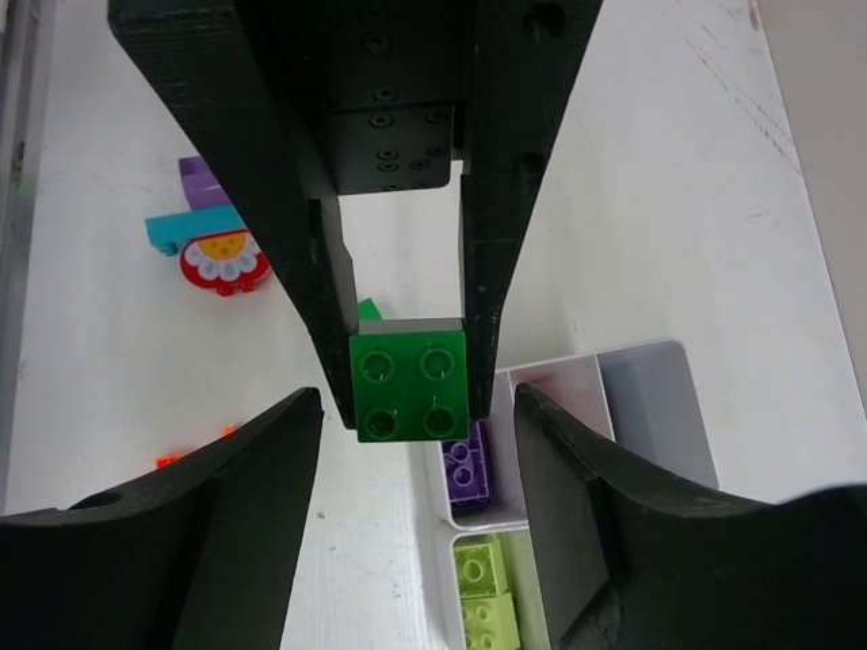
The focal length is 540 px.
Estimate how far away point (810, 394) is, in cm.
47.7
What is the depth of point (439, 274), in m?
0.445
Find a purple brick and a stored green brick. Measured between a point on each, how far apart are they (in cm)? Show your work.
Purple brick: at (468, 473), depth ≈ 36.7 cm
Stored green brick: at (480, 562), depth ≈ 34.4 cm
Offset across the image ≈ 5.2 cm
Depth offset = 36.7 - 34.4 = 2.3 cm
Straight-line distance = √(offset across the image² + depth offset²) = √(5.2² + 2.3²) = 5.7 cm
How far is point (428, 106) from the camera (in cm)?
13.6
